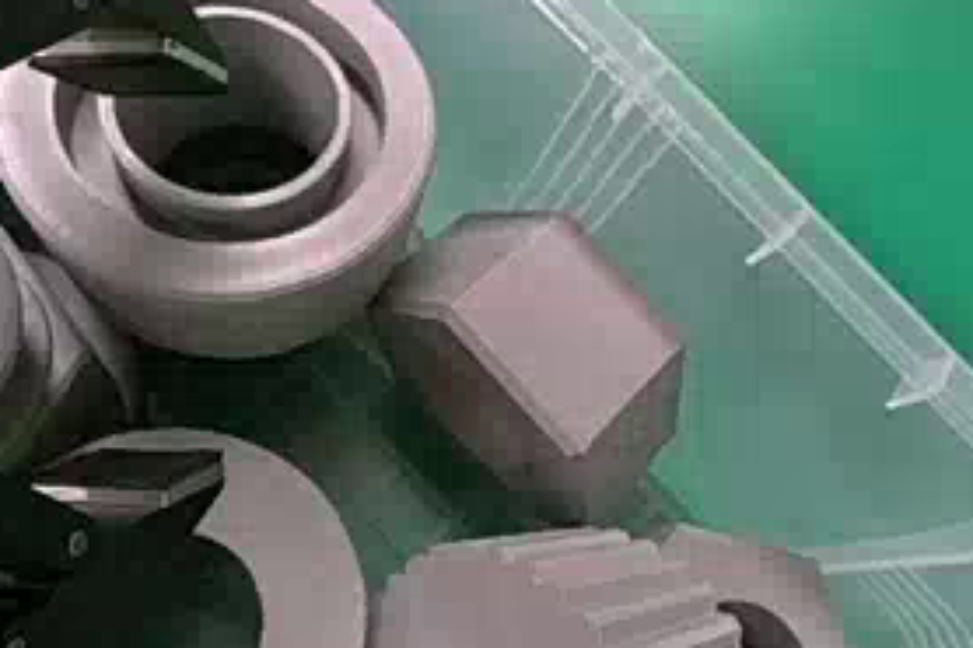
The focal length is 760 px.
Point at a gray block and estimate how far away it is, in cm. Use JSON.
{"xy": [537, 348], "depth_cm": 19.4}
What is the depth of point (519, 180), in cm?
23.0
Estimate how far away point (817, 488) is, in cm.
22.4
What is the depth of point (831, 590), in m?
0.245
